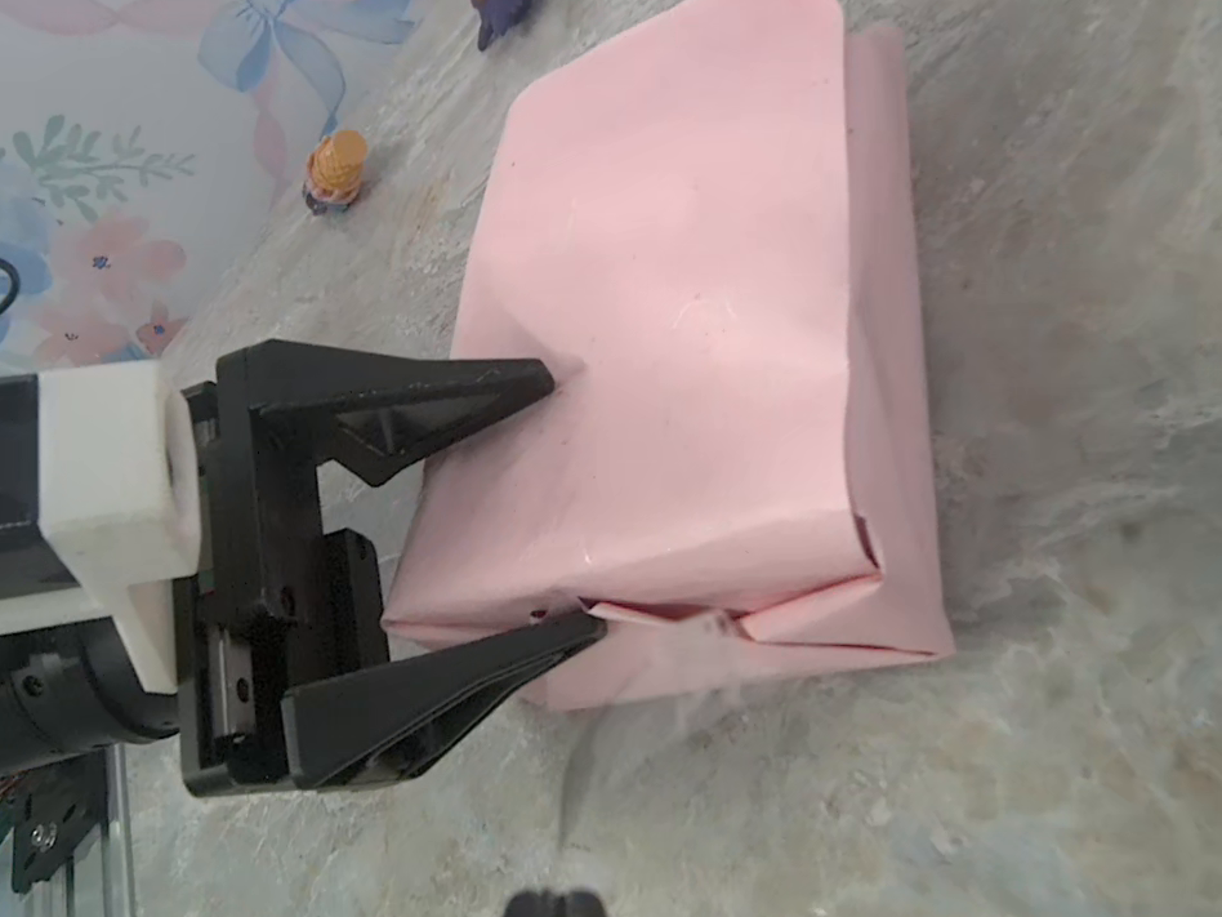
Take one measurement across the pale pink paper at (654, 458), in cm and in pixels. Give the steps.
Actual span ≈ 20.2 cm
Edges: (618, 36), (674, 693)
Apparent span = √((674 - 618)² + (693 - 36)²) = 659 px
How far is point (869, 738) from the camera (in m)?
0.230
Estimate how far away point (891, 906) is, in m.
0.210
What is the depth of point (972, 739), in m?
0.215
